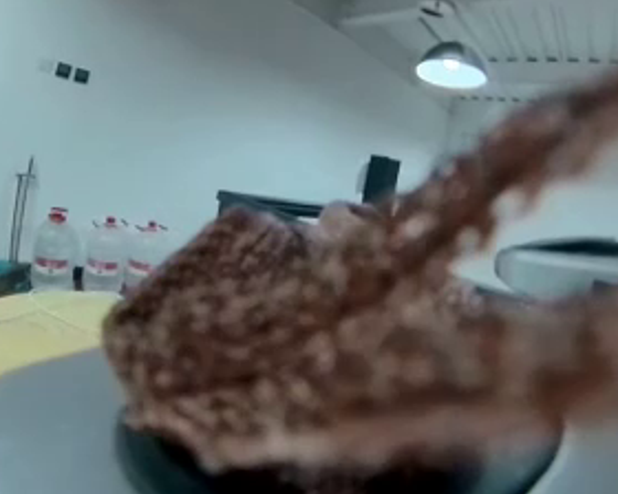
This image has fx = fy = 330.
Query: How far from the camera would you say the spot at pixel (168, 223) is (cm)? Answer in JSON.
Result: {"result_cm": 207.5}
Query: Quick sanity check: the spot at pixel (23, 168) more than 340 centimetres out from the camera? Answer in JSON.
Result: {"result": false}
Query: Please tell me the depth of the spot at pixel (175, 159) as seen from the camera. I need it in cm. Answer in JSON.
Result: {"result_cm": 195.6}
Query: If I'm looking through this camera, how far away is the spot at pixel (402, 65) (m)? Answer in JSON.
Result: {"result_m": 2.971}
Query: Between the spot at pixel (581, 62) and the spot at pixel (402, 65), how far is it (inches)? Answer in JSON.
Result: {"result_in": 68.5}
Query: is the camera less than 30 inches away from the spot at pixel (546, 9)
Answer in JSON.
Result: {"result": false}
